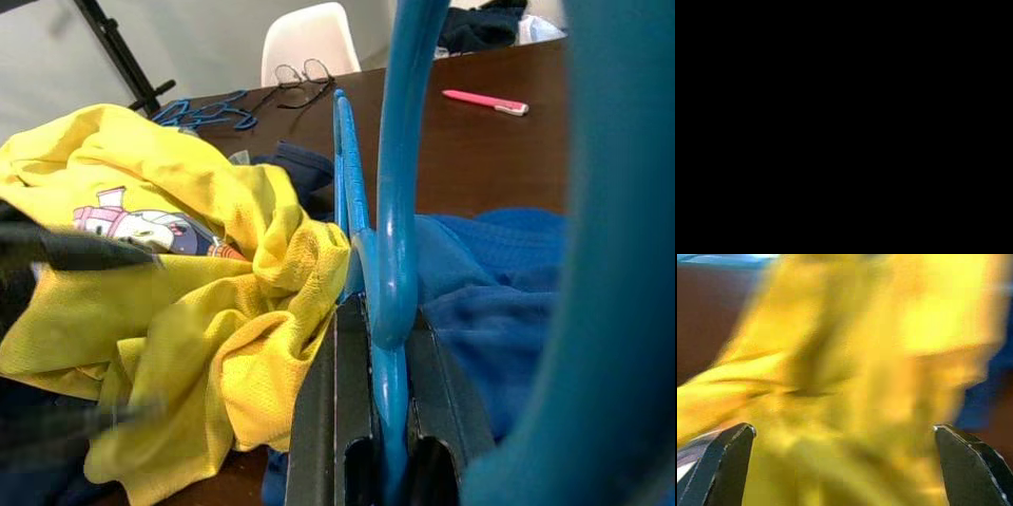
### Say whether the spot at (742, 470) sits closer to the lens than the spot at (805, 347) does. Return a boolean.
true

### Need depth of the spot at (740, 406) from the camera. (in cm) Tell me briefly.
16.2 centimeters.

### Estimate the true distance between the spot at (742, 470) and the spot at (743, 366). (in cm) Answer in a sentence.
My estimate is 8.5 centimeters.

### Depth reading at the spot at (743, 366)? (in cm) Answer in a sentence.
The spot at (743, 366) sits about 16.9 centimeters away.

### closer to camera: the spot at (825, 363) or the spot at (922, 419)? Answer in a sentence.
The closer one is the spot at (922, 419).

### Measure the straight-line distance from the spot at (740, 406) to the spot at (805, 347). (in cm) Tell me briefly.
Straight line: 4.8 centimeters.

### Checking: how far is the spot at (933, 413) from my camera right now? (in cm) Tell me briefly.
Around 13.2 centimeters.

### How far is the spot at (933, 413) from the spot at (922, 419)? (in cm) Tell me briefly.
Around 0.6 centimeters.

